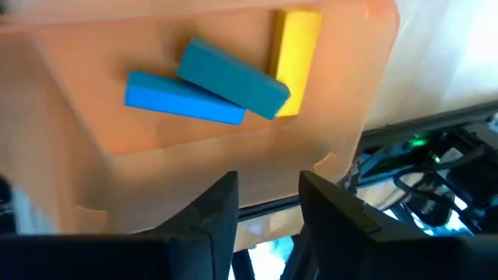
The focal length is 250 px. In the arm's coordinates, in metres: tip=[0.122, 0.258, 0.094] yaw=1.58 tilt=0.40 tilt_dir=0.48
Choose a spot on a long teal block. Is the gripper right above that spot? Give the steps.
Long teal block: at (212, 68)
Spot straight below the gripper: (243, 95)
Gap right in the picture ≈ -0.018 m
Gap up in the picture ≈ 0.017 m
Picture right, in the arm's axes = (cos(yaw), sin(yaw)) = (cos(1.58), sin(1.58)) = (-0.009, 1.000)
Picture up, in the arm's axes = (-sin(yaw), cos(yaw)) = (-1.000, -0.009)
Move = gap right × picture right + gap up × picture up = -0.018 × (-0.009, 1.000) + 0.017 × (-1.000, -0.009) = (-0.017, -0.018) m
New position = tip + move = (0.122, 0.258) + (-0.017, -0.018) = (0.105, 0.240) m
Length of the move = √((-0.017)² + (-0.018)²) = 0.025 m
Lined up (within 0.02 m)? 0.025 ≥ 0.02, so no
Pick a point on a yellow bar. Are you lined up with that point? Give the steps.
Yellow bar: at (298, 22)
Spot straight below the gripper: (243, 95)
Gap right in the picture ≈ 0.037 m
Gap up in the picture ≈ 0.040 m
Picture right, in the arm's axes = (cos(yaw), sin(yaw)) = (cos(1.58), sin(1.58)) = (-0.009, 1.000)
Picture up, in the arm's axes = (-sin(yaw), cos(yaw)) = (-1.000, -0.009)
Move = gap right × picture right + gap up × picture up = 0.037 × (-0.009, 1.000) + 0.040 × (-1.000, -0.009) = (-0.040, 0.037) m
New position = tip + move = (0.122, 0.258) + (-0.040, 0.037) = (0.082, 0.295) m
Length of the move = √((-0.040)² + 0.037²) = 0.054 m
Lined up (within 0.02 m)? 0.054 ≥ 0.02, so no
